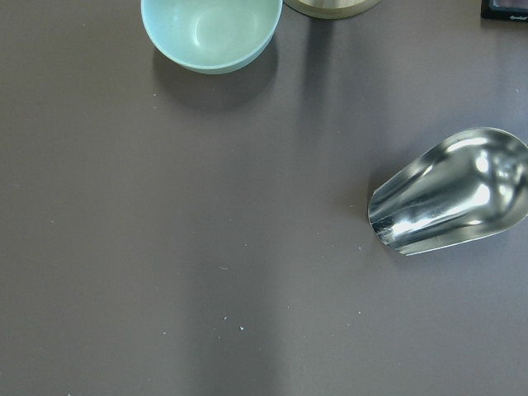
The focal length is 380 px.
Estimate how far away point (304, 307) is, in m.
0.38
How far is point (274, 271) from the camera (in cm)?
38.7
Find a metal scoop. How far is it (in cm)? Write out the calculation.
Pixel: (463, 193)
Edge pixels: (438, 144), (463, 241)
Apparent span = √((463 - 438)² + (241 - 144)²) = 100 px
True span ≈ 9.6 cm
Distance from the camera = focal length × true span / apparent span = 380 × 9.6 / 100 = 36.5 cm
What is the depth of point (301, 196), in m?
0.39
